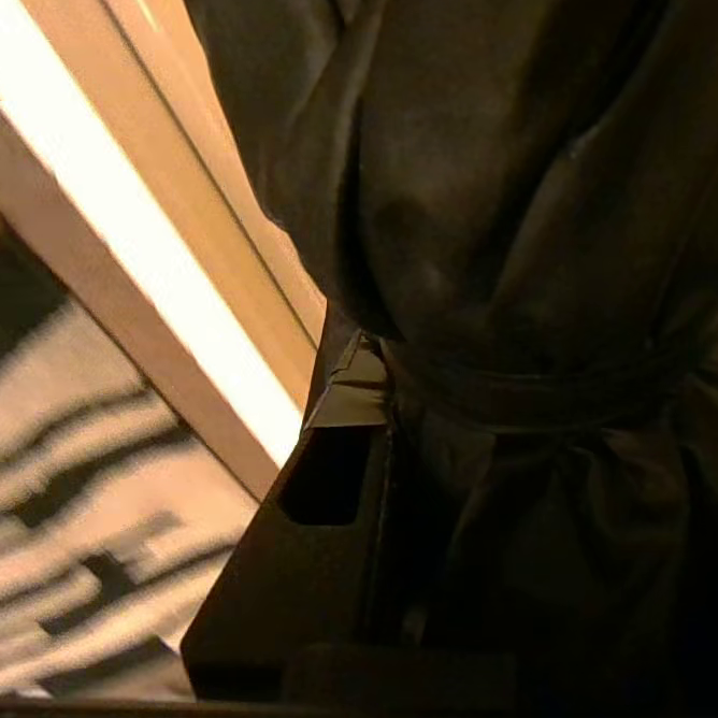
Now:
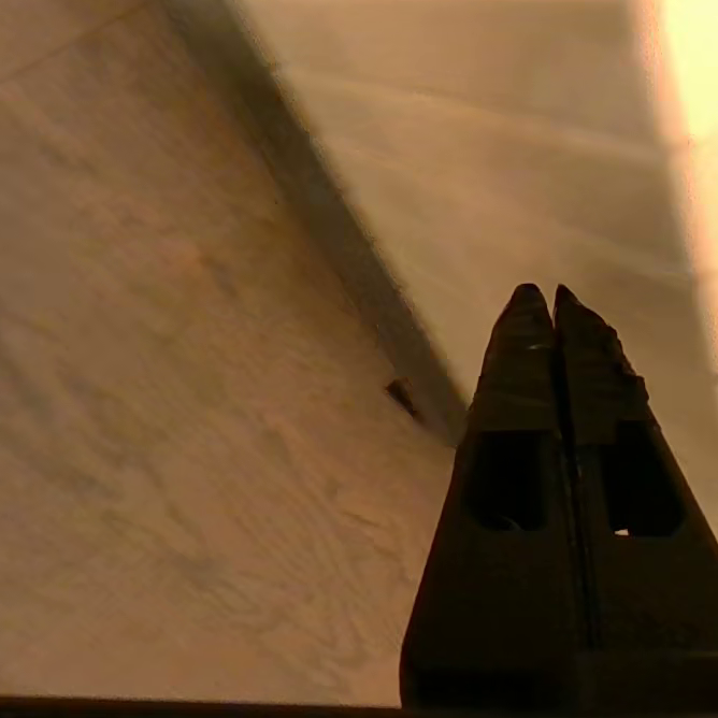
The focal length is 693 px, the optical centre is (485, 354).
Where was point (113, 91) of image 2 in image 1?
out of view
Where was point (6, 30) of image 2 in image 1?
out of view
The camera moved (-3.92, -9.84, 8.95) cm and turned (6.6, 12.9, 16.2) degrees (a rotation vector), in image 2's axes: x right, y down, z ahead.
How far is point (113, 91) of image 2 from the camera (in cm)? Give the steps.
In image 1: out of view, so can't triangulate
Depth by eye: about 46.7 cm
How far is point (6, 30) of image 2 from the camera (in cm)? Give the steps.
In image 1: out of view, so can't triangulate
Depth by eye: about 42.5 cm
